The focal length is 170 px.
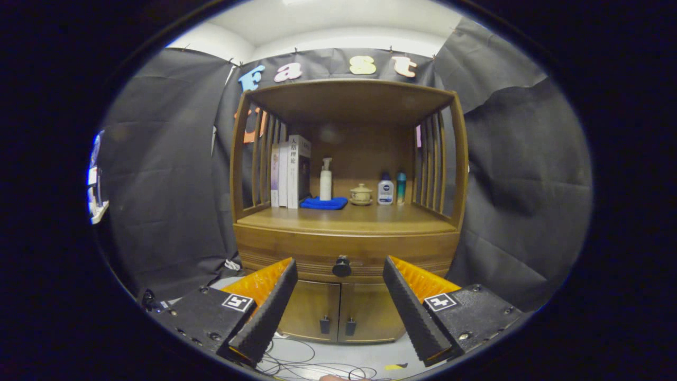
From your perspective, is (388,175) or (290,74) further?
(290,74)

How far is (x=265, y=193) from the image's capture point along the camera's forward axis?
1.773 ft

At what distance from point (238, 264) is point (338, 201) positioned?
1.106 m

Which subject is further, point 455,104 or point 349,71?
point 349,71

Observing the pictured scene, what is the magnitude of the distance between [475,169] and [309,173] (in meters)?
0.952

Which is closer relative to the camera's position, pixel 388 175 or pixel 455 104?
pixel 455 104

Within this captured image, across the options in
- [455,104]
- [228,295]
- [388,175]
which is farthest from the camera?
[388,175]

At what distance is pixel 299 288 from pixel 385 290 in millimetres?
207

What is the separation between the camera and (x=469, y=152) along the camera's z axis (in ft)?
2.607

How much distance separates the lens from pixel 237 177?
1.197ft

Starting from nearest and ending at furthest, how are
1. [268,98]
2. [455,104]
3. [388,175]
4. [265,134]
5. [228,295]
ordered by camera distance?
[228,295], [455,104], [268,98], [265,134], [388,175]

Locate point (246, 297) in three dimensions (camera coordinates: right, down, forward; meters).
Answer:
(-0.057, 0.071, 0.069)

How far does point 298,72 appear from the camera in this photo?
0.969 metres

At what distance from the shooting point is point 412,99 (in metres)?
0.385

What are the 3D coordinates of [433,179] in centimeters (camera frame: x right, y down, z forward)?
(29.0, -4.9, 49.1)

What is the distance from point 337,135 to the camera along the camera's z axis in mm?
667

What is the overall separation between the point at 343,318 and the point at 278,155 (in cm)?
62.0

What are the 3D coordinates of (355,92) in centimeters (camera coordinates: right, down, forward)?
(3.4, -31.0, 38.2)

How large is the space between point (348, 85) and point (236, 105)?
1182 mm

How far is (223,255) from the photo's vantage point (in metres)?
1.040

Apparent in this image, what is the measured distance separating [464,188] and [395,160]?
0.380 metres

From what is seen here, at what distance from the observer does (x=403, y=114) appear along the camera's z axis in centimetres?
50.6

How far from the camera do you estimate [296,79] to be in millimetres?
974
